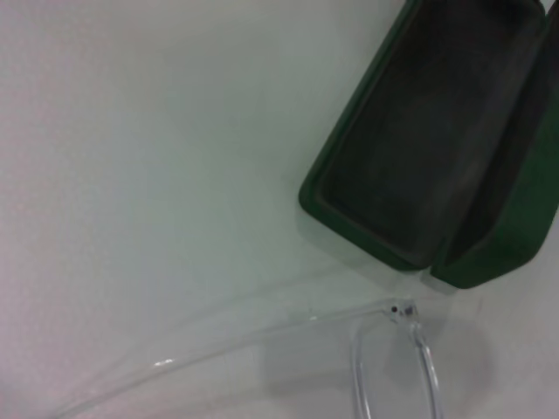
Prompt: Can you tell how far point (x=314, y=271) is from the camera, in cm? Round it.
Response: Approximately 23 centimeters.

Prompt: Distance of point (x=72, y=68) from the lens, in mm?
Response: That's 217 millimeters.

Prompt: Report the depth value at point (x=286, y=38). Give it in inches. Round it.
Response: It's roughly 10 inches from the lens.

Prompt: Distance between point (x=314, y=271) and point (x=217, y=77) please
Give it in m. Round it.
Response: Looks like 0.10 meters.

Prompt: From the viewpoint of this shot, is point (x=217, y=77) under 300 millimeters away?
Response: Yes.

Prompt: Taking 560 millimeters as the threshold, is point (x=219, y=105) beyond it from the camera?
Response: No.

